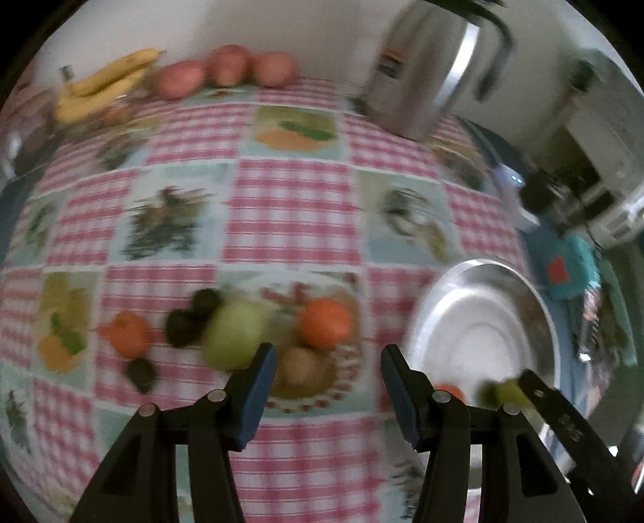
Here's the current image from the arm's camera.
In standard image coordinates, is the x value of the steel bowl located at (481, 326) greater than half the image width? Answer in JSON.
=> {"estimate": "yes"}
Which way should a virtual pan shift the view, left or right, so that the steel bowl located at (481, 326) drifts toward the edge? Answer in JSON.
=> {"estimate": "left"}
